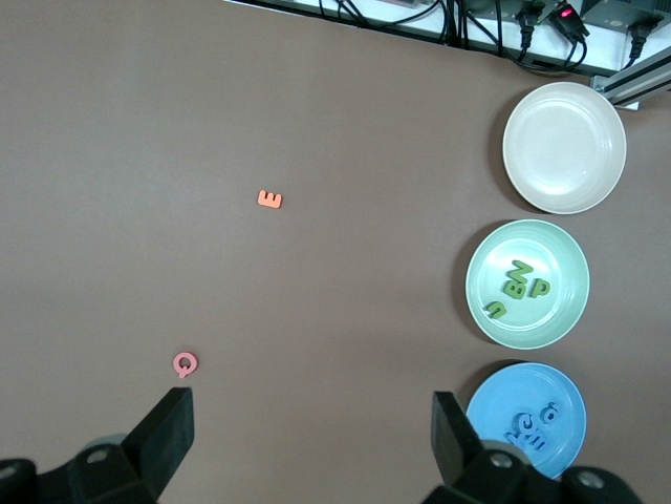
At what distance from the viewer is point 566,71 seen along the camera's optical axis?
0.635 metres

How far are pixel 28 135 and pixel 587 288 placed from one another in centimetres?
84.7

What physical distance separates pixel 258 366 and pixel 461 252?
354 mm

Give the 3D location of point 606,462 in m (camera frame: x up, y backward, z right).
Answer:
(-0.338, -0.661, 0.439)

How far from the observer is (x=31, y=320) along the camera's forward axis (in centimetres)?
57.5

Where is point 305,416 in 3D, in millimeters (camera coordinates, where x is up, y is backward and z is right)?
(-242, -615, -50)

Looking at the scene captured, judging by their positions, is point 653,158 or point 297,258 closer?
point 297,258

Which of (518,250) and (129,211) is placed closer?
(129,211)

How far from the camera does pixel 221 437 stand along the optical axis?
60.5 cm

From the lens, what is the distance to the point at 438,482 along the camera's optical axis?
0.637 meters

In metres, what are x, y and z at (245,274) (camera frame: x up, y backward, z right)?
(-0.027, -0.599, -0.137)

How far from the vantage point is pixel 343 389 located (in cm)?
61.8

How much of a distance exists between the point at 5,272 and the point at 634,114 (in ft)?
3.206

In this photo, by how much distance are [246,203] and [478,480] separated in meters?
0.543

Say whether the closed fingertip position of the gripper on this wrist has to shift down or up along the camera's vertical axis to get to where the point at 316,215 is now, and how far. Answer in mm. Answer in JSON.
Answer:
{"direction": "up", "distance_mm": 123}

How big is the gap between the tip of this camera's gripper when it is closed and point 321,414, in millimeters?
487

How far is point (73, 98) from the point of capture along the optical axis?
1.862 ft

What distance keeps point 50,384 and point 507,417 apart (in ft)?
2.254

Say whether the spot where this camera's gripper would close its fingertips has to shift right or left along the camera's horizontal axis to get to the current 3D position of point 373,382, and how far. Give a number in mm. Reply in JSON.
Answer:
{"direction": "right", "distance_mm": 64}

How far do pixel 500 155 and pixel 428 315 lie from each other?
0.270 meters

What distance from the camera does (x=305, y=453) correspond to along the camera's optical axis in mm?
617

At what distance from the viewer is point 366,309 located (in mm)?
617

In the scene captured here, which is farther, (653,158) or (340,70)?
(653,158)

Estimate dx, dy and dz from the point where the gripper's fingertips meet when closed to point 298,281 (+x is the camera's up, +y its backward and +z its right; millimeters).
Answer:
(25, -442, -50)

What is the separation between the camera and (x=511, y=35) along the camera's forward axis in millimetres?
623
